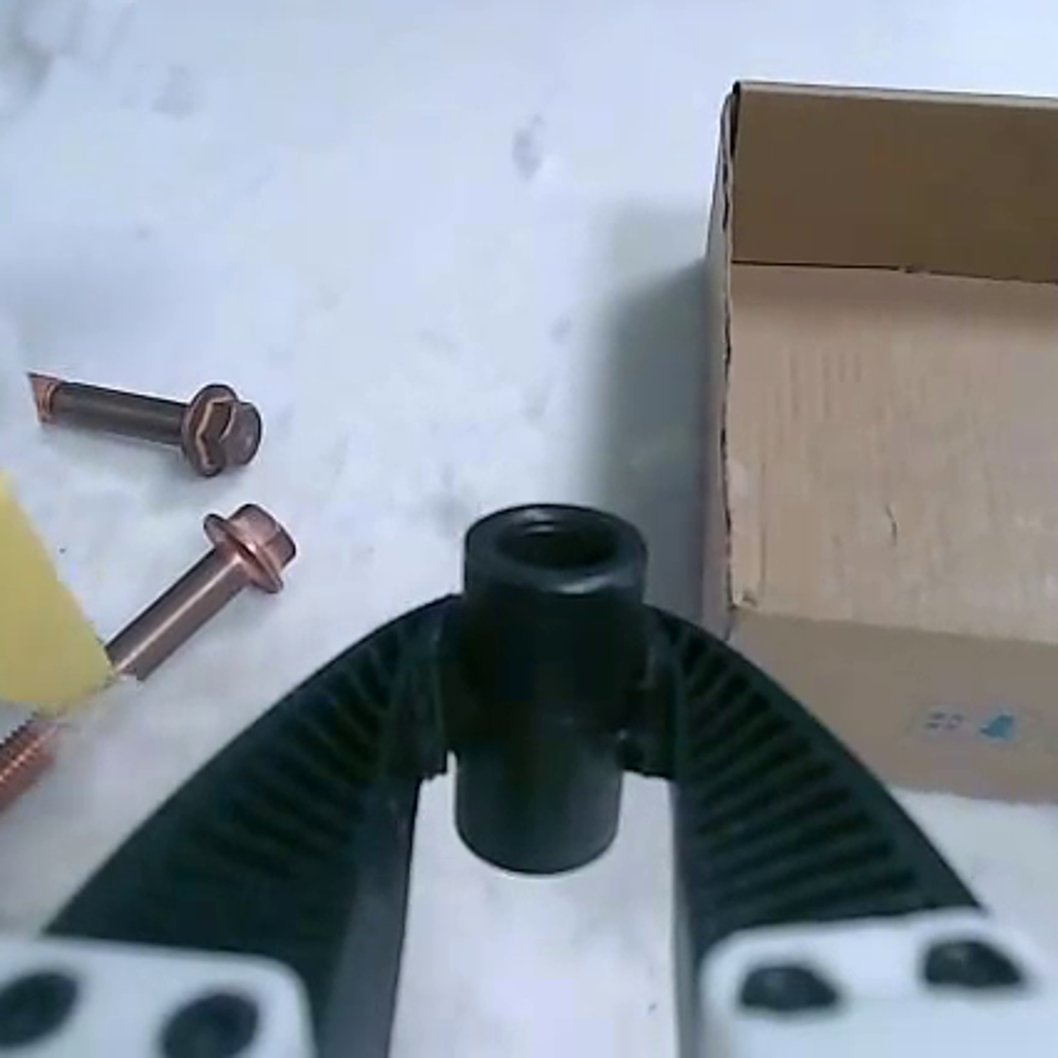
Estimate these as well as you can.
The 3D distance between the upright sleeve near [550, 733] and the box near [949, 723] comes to 83mm.
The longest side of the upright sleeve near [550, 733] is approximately 42mm.
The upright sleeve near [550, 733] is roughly 23mm across.
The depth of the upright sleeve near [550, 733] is 119mm.
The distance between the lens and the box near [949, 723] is 175mm.
